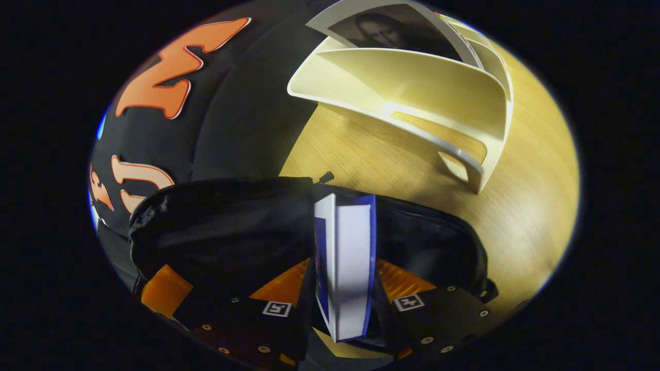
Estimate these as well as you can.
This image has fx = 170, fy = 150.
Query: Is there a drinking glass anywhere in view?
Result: No, there isn't one.
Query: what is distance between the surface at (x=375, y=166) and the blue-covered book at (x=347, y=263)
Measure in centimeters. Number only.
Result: 21.8
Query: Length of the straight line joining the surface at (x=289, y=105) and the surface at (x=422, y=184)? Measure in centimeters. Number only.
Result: 42.0
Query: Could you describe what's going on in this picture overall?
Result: A black gripper with orange parts has a blue-covered book between its fingers, seen through a round, wide-angle view. Beyond it, a cream holder with a dark portrait picture in it rests on a light wooden surface. To the left is something black with large orange letters.
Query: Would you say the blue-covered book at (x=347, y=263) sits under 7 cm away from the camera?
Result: nope
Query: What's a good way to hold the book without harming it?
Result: Grip it firmly but gently across both covers so the pages don't bend or slip out.
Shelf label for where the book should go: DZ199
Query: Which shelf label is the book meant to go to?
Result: The book should go to DZ199.
